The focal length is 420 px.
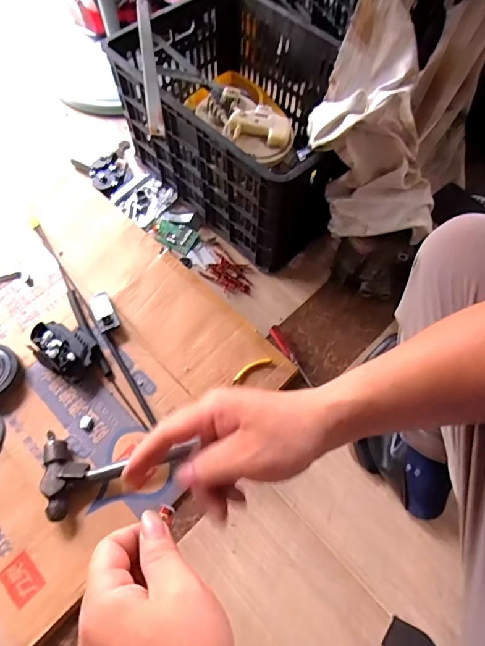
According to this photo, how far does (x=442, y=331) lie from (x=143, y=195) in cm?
79.7

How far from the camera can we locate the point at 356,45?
721 mm

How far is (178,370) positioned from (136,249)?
282 mm

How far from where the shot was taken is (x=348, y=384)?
0.30 meters

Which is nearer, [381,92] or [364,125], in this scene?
[364,125]

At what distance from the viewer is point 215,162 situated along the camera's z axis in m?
0.75

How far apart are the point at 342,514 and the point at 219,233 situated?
0.60m

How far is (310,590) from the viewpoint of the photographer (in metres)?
0.66

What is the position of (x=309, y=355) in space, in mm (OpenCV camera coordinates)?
(130, 62, 827)

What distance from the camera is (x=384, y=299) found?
0.84 m

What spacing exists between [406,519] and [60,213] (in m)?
0.91

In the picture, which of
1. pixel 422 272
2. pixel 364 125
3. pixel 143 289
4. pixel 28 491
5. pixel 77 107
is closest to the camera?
pixel 422 272

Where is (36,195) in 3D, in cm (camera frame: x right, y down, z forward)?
(-47.9, -29.7, 95.6)

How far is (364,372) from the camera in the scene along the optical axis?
31.1 cm

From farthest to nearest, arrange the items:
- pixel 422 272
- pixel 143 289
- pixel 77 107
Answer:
pixel 77 107 → pixel 143 289 → pixel 422 272

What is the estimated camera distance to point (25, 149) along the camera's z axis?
108.5 centimetres

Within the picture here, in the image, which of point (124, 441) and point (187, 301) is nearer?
point (124, 441)

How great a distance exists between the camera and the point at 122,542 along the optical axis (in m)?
0.27

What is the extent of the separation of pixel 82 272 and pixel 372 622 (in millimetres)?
794

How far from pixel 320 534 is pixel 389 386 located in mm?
492

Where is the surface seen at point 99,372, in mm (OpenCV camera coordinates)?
(-266, 92, 782)

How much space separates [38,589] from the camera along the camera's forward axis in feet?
2.10

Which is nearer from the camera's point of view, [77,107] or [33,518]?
[33,518]
